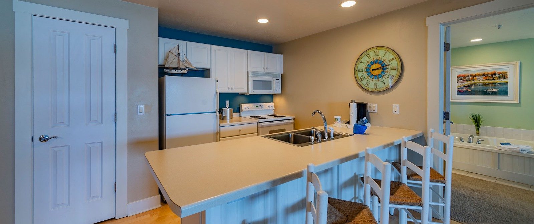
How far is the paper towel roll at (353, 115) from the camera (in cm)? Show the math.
Opposite edges: (353, 102), (352, 125)
Actual size ≈ 27.7 cm
Apparent size = √((353 - 352)² + (125 - 102)²) = 23 px
Focal length ≈ 230 px
Depth = focal length × actual size / apparent size = 230 × 27.7 / 23 = 277.0 cm
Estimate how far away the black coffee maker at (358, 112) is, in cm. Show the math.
Opposite edges: (347, 121), (369, 121)
Actual size ≈ 27.1 cm
Apparent size = 369 - 347 = 22 px
Depth = focal length × actual size / apparent size = 230 × 27.1 / 22 = 283.3 cm
